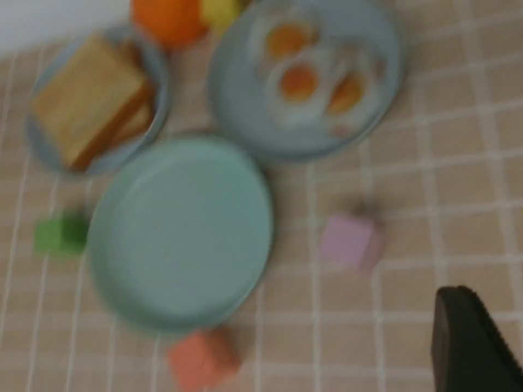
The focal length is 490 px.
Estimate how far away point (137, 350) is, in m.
0.43
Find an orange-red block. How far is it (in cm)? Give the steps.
Position in the image: (203, 358)
Opposite edges: (172, 373), (233, 345)
Size in pixels = sqrt((233 - 172)^2 + (373 - 345)^2) = 67 px
True size ≈ 5.0 cm
Depth = focal length * true size / size in pixels = 490 * 5.0 / 67 = 36.6 cm
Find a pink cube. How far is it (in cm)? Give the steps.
Position in the image: (353, 237)
Opposite edges: (322, 235), (382, 247)
Size in pixels = sqrt((382 - 322)^2 + (247 - 235)^2) = 61 px
True size ≈ 4.6 cm
Depth = focal length * true size / size in pixels = 490 * 4.6 / 61 = 37.0 cm
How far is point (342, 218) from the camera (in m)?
0.36
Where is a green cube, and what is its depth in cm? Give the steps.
Position in the image: (62, 230)
Opposite edges: (61, 216), (61, 255)
Size in pixels = 255 - 216 = 39 px
True size ≈ 3.7 cm
Depth = focal length * true size / size in pixels = 490 * 3.7 / 39 = 46.5 cm
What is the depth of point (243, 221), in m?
0.42
